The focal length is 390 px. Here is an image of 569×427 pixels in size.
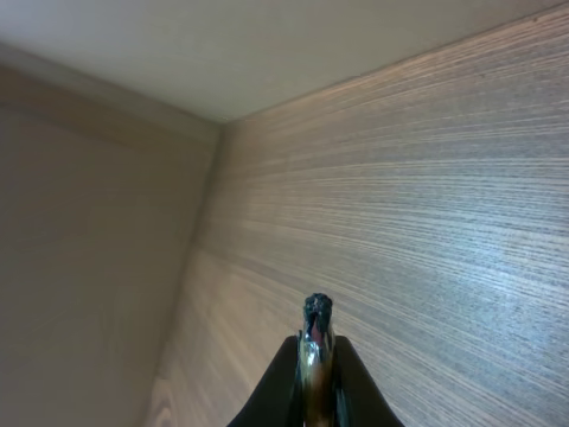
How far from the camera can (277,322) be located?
44.1 centimetres

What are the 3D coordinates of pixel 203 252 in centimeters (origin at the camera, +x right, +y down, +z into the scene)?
(-15.8, 7.6, 77.7)

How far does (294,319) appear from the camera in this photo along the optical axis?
41.0cm

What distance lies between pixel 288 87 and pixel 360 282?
29.8 centimetres

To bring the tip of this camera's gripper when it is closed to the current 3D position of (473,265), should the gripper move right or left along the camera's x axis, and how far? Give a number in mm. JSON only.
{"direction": "right", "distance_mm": 111}

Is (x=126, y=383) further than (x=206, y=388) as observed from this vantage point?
Yes

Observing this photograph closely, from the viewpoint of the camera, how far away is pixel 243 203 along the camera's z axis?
63.8 centimetres

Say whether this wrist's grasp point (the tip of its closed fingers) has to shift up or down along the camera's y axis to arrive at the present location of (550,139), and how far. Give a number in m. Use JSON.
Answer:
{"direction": "up", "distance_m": 0.077}

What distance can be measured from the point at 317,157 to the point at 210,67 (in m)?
0.199

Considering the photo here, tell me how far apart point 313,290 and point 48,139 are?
2.171 feet

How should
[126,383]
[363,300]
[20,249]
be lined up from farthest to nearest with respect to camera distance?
[126,383]
[20,249]
[363,300]

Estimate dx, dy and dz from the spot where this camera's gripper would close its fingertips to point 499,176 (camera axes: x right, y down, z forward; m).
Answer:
(0.127, -0.058, 0.135)

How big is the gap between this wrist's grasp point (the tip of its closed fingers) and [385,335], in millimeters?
211

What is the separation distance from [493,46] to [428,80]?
5.9 cm

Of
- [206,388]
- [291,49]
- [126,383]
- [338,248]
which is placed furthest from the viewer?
[126,383]

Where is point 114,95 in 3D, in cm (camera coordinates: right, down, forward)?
(-34.5, -24.1, 81.5)

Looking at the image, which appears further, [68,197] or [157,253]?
[157,253]

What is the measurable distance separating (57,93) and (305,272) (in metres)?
0.659

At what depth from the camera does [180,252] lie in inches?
35.13

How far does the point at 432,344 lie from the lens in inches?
9.69

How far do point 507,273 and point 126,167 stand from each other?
2.586ft

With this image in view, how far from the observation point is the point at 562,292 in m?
0.182

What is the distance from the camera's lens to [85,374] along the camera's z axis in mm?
845

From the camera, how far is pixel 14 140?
762 mm

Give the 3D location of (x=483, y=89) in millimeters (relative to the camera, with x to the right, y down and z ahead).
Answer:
(139, -87, 256)

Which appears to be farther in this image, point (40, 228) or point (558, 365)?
point (40, 228)

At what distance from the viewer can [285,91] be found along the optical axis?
1.763 feet
